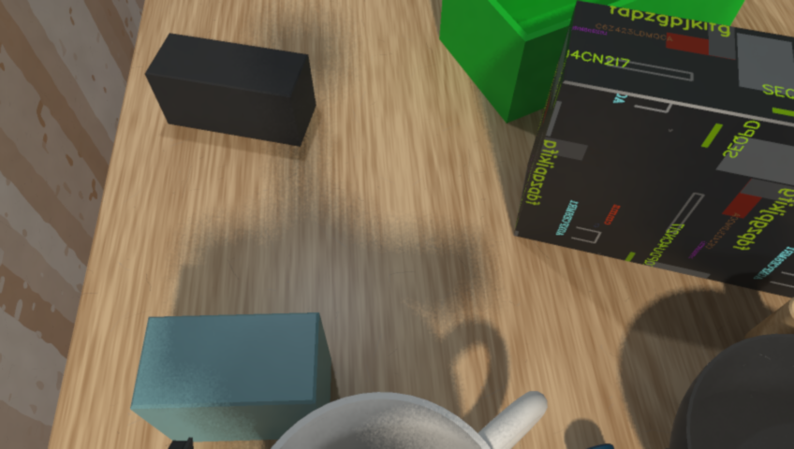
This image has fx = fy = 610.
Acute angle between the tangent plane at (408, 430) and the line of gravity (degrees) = 4°
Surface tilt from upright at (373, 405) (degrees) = 2°
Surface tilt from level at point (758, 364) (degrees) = 76°
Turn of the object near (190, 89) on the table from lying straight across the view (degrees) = 12°
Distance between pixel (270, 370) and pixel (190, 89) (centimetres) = 19.0 cm
